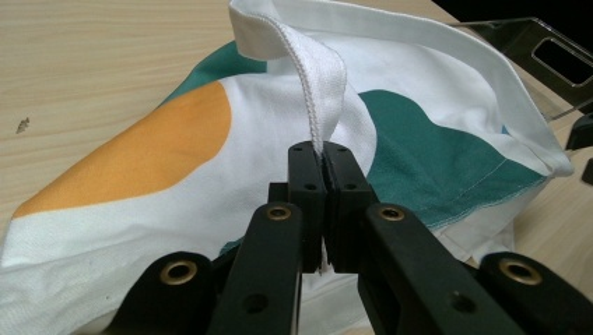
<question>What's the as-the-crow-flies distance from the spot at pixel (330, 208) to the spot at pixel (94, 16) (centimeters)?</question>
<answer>The distance of the spot at pixel (330, 208) from the spot at pixel (94, 16) is about 36.8 centimetres.</answer>
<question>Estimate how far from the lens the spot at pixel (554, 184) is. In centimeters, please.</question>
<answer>The range from the camera to the spot at pixel (554, 184) is 35.1 centimetres.</answer>
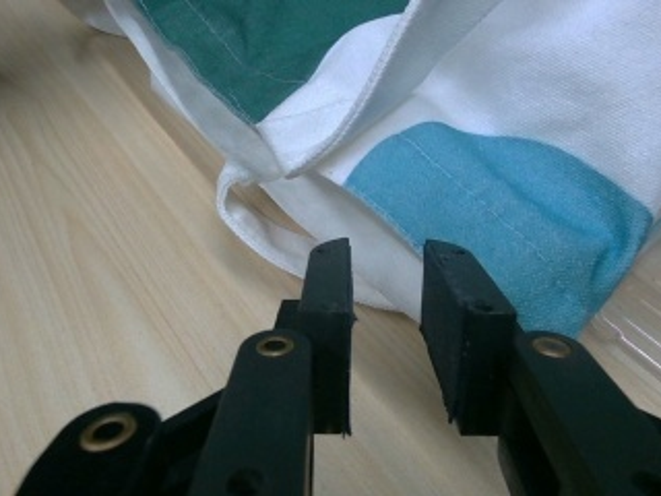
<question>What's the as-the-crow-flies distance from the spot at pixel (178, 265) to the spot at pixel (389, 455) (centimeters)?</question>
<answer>The distance of the spot at pixel (178, 265) from the spot at pixel (389, 455) is about 11.4 centimetres.</answer>
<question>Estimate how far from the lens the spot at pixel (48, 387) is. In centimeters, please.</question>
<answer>The range from the camera to the spot at pixel (48, 387) is 17.5 centimetres.</answer>
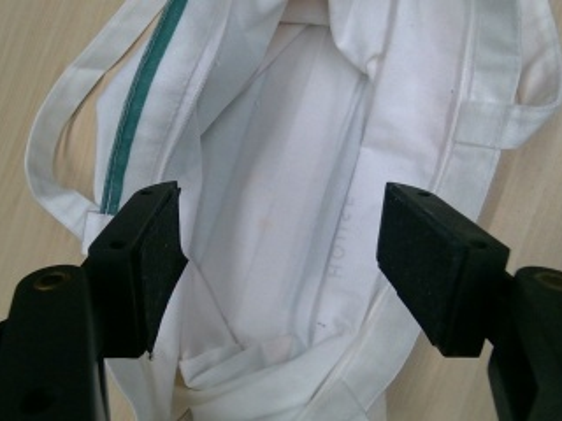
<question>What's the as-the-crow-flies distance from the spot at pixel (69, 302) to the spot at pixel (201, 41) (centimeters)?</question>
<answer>The distance of the spot at pixel (69, 302) from the spot at pixel (201, 41) is about 17.0 centimetres.</answer>
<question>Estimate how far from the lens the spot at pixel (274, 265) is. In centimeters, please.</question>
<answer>The range from the camera to the spot at pixel (274, 265) is 27.2 centimetres.</answer>
